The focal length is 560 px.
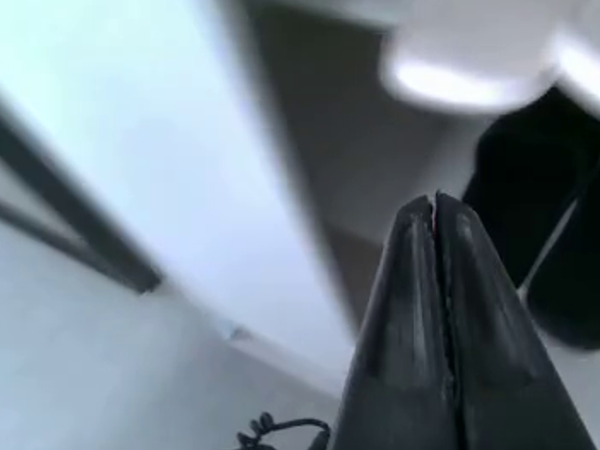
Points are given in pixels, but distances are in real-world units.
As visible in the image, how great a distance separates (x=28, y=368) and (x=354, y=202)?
0.791 m

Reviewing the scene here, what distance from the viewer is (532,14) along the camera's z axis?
27.3 centimetres

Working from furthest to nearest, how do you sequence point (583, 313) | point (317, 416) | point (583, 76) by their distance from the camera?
point (317, 416) → point (583, 313) → point (583, 76)

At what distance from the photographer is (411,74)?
10.84 inches

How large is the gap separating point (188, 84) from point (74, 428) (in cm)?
81.6

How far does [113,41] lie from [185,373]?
72.3 centimetres

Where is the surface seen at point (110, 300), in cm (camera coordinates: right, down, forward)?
(-33.9, 13.8, 108.6)

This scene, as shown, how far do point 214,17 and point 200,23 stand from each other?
0.036 ft

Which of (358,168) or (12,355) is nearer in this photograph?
(358,168)

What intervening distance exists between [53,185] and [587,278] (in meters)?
0.677

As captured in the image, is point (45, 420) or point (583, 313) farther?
point (45, 420)

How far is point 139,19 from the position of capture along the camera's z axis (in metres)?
0.302

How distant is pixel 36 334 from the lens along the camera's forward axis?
1.090m

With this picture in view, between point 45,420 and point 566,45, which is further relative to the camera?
point 45,420

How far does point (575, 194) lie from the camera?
470mm

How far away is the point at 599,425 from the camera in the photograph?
56.8 centimetres

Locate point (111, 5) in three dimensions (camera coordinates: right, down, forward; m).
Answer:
(-0.093, -0.111, 0.306)

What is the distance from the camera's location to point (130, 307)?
1065 mm

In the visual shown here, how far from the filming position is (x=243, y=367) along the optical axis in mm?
940

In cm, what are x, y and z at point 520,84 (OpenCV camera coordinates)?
(10.5, -6.7, 25.4)

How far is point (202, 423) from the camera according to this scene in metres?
0.907

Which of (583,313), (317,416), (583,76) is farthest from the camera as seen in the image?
(317,416)

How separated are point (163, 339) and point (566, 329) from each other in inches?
29.65
